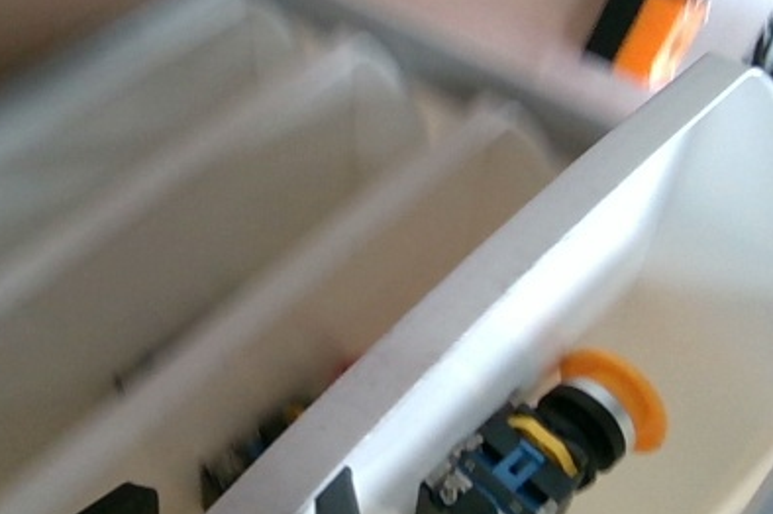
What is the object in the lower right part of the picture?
It is a push-button switch with a round orange head and a black and blue body.

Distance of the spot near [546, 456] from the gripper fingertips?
Approximately 0.09 m

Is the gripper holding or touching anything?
Nothing that can be seen.

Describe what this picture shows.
A tilted, partly blurred close-up of pale open bins, with an orange-headed push-button switch in the nearest one and some small parts in another.

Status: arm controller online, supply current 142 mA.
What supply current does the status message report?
142 mA

